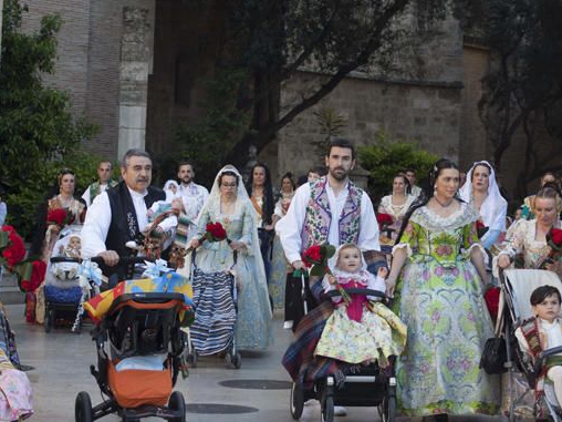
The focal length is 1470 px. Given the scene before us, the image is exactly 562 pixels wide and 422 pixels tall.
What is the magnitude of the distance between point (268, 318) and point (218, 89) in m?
20.8

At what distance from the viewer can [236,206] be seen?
14.4 metres

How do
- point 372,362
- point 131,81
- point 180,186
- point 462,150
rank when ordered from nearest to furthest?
point 372,362 < point 180,186 < point 131,81 < point 462,150

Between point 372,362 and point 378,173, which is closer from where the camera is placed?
point 372,362

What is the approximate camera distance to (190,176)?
1743 cm

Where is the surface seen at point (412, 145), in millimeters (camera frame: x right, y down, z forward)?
(3702, -1845, 41700)

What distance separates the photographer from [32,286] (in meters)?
15.2

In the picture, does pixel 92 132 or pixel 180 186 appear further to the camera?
pixel 92 132

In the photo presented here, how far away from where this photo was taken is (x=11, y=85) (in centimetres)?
2884

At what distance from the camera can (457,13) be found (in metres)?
36.7

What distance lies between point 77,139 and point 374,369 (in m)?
19.7

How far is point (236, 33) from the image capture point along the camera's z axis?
121 ft

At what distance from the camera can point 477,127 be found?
48446mm

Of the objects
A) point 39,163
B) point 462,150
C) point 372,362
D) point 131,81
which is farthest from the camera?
point 462,150

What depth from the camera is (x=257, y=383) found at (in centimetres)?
1293

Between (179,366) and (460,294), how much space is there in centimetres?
231

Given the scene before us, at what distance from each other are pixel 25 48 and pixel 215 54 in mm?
12004

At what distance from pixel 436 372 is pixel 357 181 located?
2864 cm

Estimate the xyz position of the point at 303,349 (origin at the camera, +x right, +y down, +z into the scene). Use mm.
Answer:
(163, 997, 10615)

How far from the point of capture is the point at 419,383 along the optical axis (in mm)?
10501

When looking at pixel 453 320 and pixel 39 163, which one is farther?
pixel 39 163

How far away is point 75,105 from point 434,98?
14.5 metres

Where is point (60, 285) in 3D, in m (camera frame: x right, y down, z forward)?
(-2.54, 0.85, 16.88)
